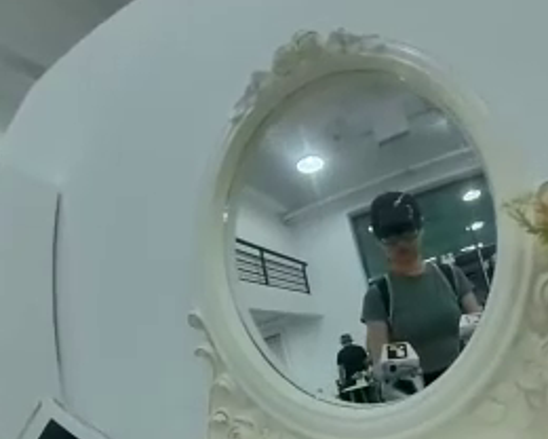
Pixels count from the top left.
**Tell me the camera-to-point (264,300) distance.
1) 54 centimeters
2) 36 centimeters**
1

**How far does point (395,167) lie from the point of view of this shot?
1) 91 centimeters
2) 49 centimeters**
2

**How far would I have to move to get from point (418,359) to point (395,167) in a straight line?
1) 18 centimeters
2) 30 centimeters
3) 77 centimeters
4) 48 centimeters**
2

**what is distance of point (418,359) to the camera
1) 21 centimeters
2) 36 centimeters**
2

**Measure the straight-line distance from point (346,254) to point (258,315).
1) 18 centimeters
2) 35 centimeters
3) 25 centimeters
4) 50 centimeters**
1

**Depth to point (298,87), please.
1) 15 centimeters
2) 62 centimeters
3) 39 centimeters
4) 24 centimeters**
2

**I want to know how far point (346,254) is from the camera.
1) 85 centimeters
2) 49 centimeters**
2

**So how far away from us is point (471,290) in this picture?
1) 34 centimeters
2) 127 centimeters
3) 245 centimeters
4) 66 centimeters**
1

